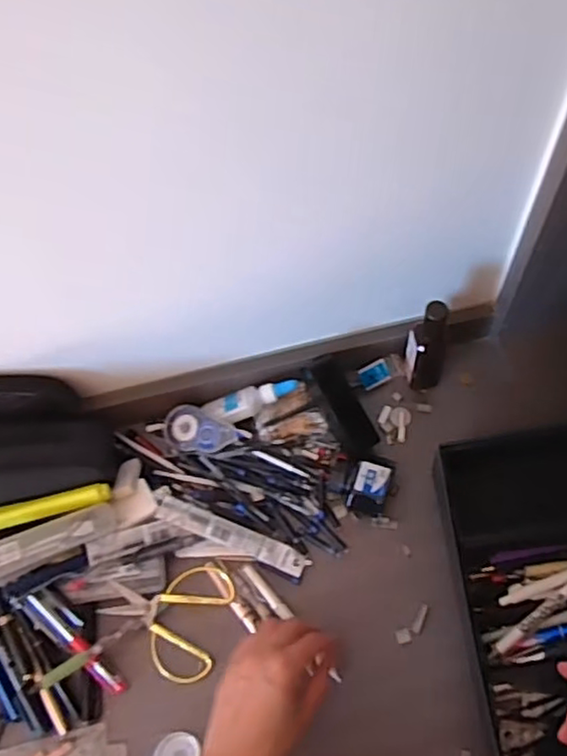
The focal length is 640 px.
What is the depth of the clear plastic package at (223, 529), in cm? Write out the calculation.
Opposite edges: (156, 507), (305, 571)
Physical span across the line of sight ≈ 16.0 cm
Apparent span = sqrt((305 - 156)^2 + (571 - 507)^2) = 162 px
Distance from the camera = focal length * physical span / apparent span = 640 * 16.0 / 162 = 63.2 cm
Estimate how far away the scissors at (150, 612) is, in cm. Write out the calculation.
Opposite edges: (124, 589), (205, 679)
Physical span across the line of sight ≈ 11.3 cm
Apparent span = sqrt((205 - 124)^2 + (679 - 589)^2) = 121 px
Distance from the camera = focal length * physical span / apparent span = 640 * 11.3 / 121 = 59.8 cm
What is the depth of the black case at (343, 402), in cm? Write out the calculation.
Opposite edges: (316, 361), (369, 458)
Physical span across the line of sight ≈ 11.8 cm
Apparent span = sqrt((369 - 316)^2 + (458 - 361)^2) = 111 px
Distance from the camera = focal length * physical span / apparent span = 640 * 11.8 / 111 = 68.0 cm
